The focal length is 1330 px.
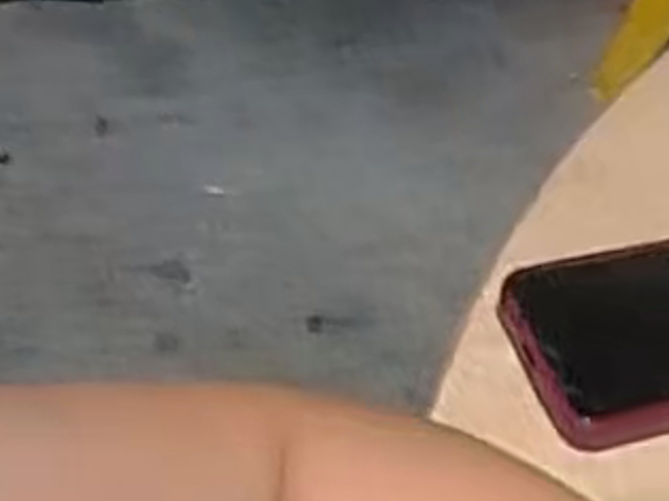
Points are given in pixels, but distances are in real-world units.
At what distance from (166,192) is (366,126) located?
0.258m

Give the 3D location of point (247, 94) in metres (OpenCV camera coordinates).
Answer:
(-0.107, -0.193, 1.651)

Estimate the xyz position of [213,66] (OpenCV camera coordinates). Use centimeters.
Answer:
(-15.1, -23.0, 167.5)

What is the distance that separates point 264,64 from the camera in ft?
5.506

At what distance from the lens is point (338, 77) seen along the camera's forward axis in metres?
1.662

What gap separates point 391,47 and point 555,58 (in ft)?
0.687

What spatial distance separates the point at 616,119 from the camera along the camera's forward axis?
582 millimetres

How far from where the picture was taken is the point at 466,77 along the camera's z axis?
5.477 ft

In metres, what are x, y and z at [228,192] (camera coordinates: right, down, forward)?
(-0.120, -0.067, 1.539)

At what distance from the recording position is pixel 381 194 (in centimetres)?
154.0

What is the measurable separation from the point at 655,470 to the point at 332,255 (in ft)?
3.430

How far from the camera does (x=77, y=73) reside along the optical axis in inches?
64.63

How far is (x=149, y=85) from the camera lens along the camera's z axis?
164.3 cm

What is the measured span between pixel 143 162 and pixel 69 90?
15.0 centimetres

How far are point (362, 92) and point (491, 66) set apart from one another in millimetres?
174

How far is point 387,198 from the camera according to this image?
1.533 metres

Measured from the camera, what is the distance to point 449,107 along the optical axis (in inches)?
64.43

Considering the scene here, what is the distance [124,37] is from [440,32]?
1.310 feet
